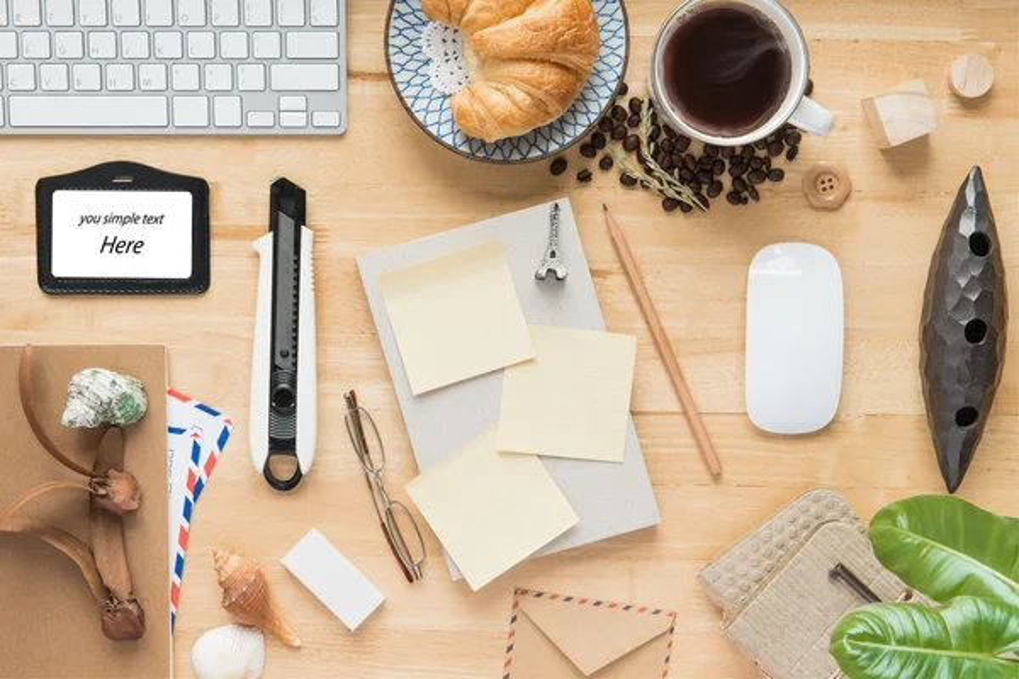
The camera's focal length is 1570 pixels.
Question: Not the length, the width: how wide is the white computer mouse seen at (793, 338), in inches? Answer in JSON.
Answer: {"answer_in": 2.2}

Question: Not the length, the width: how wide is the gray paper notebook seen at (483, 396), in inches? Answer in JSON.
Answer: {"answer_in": 5.1}

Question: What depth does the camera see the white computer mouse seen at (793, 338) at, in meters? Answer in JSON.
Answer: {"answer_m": 0.933}

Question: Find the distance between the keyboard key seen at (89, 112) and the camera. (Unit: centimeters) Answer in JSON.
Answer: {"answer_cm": 92.3}

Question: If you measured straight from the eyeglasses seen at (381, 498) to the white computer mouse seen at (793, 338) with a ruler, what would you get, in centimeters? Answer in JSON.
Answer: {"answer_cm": 26.4}

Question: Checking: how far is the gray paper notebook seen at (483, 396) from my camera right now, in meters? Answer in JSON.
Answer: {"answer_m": 0.944}

